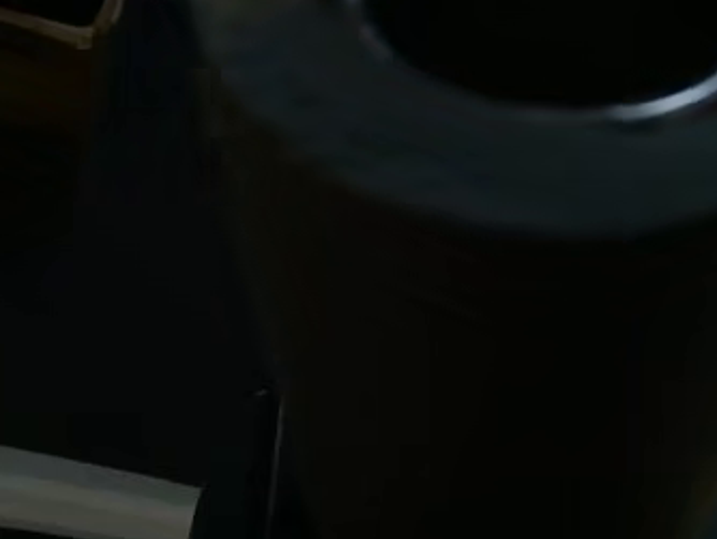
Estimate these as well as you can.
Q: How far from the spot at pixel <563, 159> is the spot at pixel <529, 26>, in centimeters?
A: It comes to 2.0 centimeters.
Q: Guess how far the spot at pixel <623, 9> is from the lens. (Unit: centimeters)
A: 5.7 centimeters or so.
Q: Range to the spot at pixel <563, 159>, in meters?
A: Roughly 0.042 meters from the viewpoint.
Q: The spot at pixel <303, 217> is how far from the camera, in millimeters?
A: It's roughly 45 millimeters from the lens.
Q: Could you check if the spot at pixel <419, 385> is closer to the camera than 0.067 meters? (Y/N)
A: Y.
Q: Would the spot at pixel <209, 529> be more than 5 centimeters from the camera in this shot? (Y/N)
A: Y.
